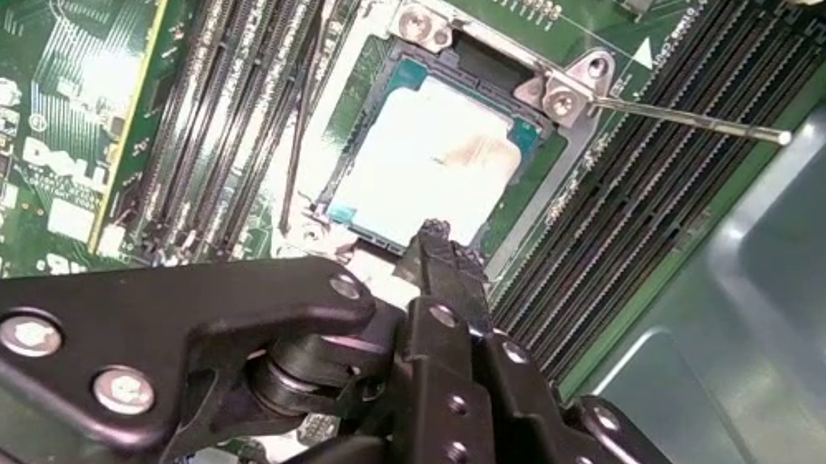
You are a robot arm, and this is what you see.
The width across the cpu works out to 4.3 cm.
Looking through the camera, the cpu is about 19.1 cm away.
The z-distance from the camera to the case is 17.3 cm.
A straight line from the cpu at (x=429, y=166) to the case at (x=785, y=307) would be 10.4 cm long.
